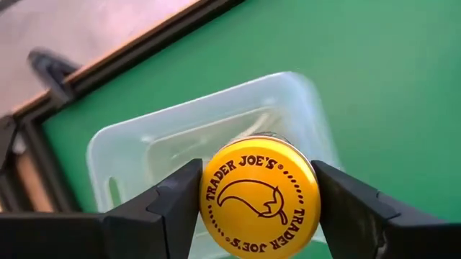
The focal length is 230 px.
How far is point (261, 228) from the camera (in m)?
0.084
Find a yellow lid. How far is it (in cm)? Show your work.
Position in the image: (260, 195)
Edges: (200, 197), (319, 197)
Size in pixels = 319 − 200 = 119 px
Actual size ≈ 4.3 cm
Depth = focal length × actual size ÷ size in pixels = 230 × 4.3 ÷ 119 = 8.3 cm
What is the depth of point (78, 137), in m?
0.281
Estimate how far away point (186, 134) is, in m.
0.270
